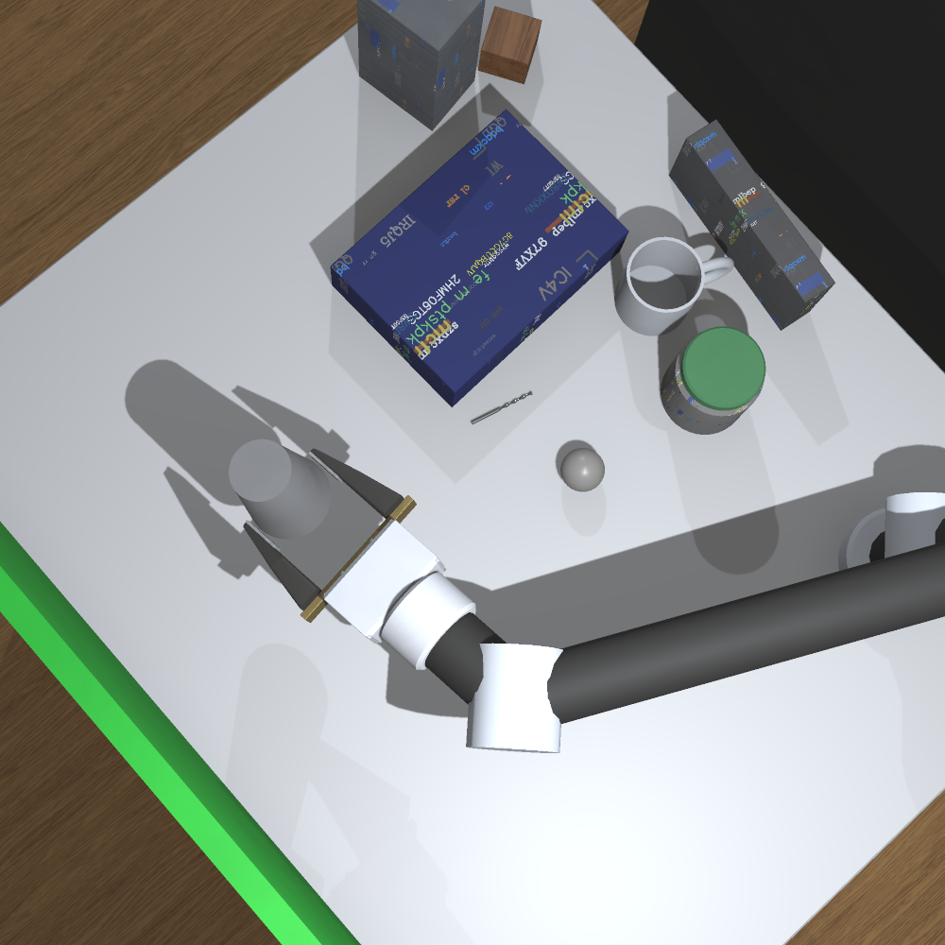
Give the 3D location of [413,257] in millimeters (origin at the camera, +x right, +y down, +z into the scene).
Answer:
(-53, -192, 1466)

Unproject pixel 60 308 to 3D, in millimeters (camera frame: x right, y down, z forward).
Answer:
(-376, -150, 1500)

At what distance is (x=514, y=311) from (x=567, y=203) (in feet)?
0.370

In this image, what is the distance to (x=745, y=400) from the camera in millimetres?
1413

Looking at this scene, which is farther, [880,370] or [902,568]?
[880,370]

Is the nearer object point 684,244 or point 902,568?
point 902,568

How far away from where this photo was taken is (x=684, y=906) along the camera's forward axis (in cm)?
143.0

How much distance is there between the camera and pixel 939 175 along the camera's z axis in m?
2.006

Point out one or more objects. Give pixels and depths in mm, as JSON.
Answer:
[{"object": "cube", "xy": [509, 44], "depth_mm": 1524}, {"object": "jar", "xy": [713, 380], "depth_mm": 1415}]

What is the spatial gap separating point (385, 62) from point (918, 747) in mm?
779

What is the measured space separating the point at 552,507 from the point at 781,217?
1.081 ft

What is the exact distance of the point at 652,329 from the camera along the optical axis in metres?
1.505

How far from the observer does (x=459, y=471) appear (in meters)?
1.492

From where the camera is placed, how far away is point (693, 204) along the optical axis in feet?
5.067

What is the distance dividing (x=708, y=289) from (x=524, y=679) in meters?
0.488

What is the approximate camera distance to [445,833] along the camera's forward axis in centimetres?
143.0

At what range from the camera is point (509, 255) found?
147.2 centimetres
